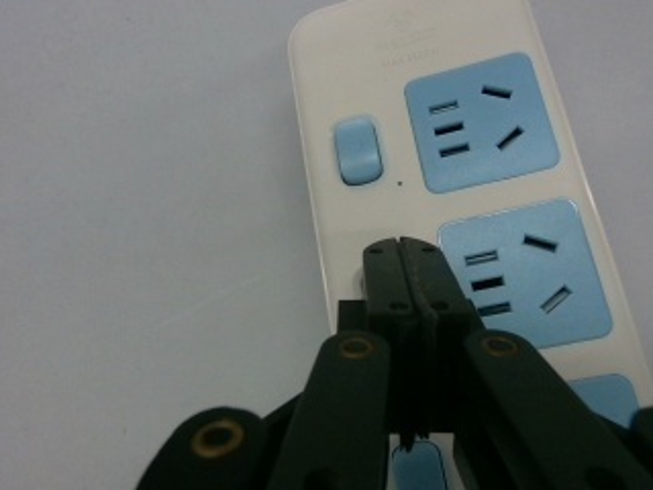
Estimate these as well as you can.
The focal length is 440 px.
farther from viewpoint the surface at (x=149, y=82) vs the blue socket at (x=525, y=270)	the surface at (x=149, y=82)
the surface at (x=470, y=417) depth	0.07 m
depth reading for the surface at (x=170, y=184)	0.17 m
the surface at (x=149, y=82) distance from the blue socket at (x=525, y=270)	0.16 m
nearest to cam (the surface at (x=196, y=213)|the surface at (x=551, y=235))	the surface at (x=551, y=235)
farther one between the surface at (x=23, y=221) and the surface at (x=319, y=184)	the surface at (x=23, y=221)
